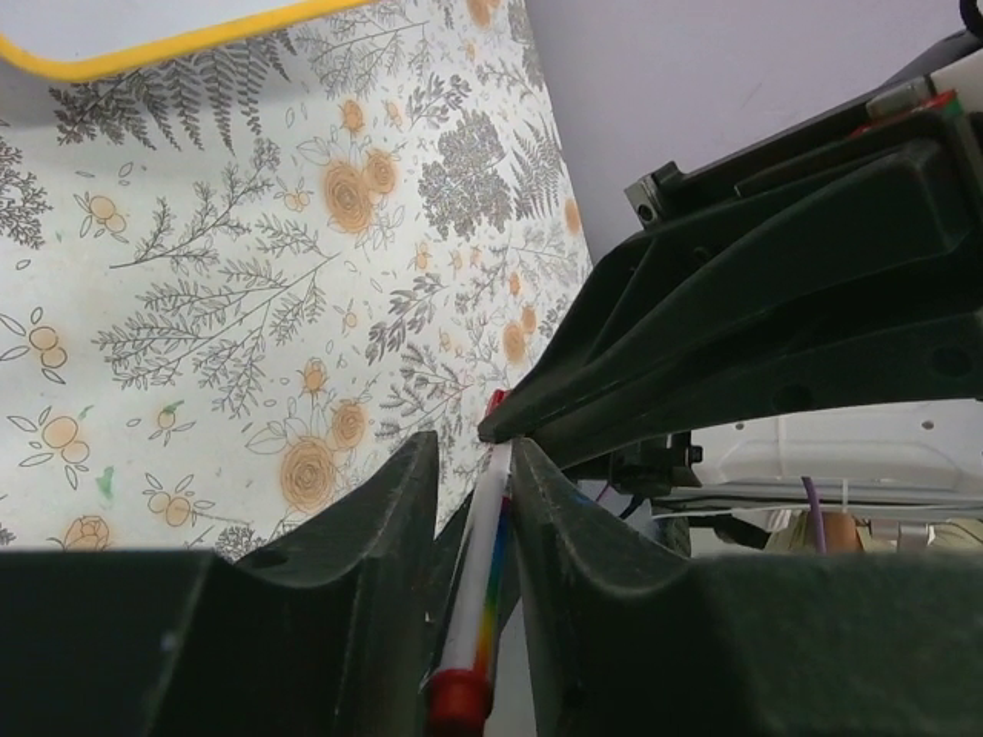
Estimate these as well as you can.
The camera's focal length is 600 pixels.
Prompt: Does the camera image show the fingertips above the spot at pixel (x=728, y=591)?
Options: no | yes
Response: yes

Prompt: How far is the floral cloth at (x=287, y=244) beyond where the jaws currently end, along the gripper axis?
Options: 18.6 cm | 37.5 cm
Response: 18.6 cm

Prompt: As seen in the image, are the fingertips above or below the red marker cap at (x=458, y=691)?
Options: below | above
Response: above

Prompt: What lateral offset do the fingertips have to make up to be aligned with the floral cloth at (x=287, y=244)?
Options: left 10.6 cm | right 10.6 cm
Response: left 10.6 cm

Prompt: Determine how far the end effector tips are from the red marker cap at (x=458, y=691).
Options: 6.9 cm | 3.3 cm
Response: 6.9 cm

